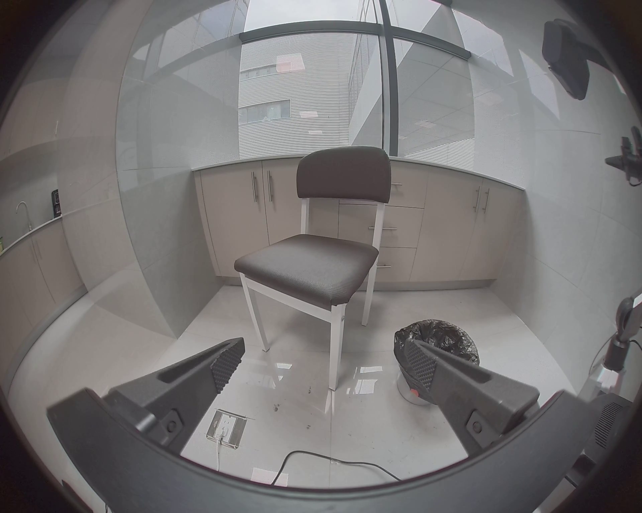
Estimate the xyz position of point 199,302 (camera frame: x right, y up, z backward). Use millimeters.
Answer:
(-716, -270, -874)

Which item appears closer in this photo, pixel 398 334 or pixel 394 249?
pixel 398 334

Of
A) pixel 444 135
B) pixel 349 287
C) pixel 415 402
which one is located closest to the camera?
pixel 349 287

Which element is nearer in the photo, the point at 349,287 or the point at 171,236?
the point at 349,287

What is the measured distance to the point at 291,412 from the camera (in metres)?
0.46

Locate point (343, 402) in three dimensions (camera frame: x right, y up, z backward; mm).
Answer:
(77, -509, -489)

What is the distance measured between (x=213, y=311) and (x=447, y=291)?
1535mm

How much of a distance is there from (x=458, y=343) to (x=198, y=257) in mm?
1273

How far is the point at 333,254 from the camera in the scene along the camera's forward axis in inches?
21.26

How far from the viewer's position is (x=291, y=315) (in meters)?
0.91

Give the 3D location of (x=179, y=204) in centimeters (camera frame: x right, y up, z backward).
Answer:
(-70.9, 26.4, -69.2)

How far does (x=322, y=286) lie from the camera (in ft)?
1.23

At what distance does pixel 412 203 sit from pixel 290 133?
1.02 metres

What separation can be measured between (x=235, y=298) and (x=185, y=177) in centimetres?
76.3

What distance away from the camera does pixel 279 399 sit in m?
0.49

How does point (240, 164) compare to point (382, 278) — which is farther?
point (382, 278)

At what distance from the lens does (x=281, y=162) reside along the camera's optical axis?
2.449 feet

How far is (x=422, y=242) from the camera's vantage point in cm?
88.2

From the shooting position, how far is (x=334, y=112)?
1.04 meters

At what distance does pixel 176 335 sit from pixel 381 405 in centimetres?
97.3

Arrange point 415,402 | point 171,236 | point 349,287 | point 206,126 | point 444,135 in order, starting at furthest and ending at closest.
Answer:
point 444,135, point 206,126, point 171,236, point 415,402, point 349,287

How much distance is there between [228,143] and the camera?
103.3cm

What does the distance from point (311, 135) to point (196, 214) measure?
97.0 centimetres
